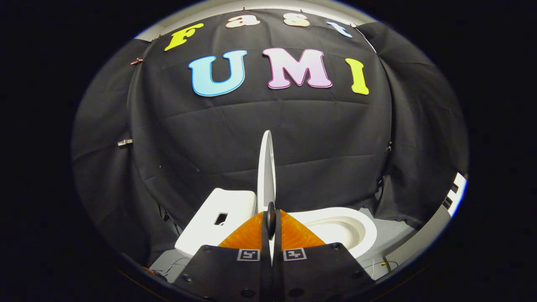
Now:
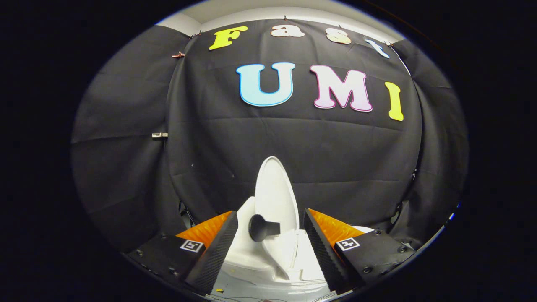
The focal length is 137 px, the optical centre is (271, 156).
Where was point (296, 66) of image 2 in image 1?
[248, 52]
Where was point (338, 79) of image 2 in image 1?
[293, 58]
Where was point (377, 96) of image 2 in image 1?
[337, 72]
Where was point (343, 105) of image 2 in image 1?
[299, 83]
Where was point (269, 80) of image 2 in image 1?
[221, 69]
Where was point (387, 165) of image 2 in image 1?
[358, 140]
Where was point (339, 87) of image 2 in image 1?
[294, 66]
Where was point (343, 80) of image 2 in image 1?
[298, 60]
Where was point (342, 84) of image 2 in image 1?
[297, 63]
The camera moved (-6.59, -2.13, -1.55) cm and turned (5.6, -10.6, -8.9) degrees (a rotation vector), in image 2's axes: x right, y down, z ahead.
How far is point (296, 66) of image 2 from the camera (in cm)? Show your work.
In image 1: (248, 52)
Lens distortion: too large to triangulate
Estimated depth ≈ 59.8 cm
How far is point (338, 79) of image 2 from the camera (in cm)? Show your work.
In image 1: (293, 58)
Lens distortion: too large to triangulate
Estimated depth ≈ 58.1 cm
